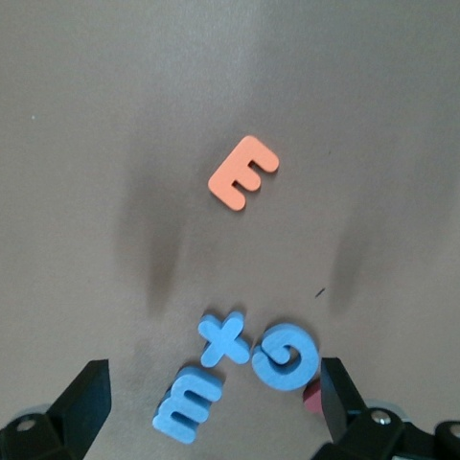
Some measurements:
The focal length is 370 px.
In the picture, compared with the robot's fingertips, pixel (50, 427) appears lower.
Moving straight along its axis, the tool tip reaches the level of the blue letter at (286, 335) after 17 millimetres.
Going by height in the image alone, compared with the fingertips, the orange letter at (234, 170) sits higher.
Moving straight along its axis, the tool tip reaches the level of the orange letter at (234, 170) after 15 millimetres.
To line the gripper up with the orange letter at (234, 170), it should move 8 millimetres to the right and 86 millimetres up.
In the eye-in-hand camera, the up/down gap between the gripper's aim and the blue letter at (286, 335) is 7 millimetres up.
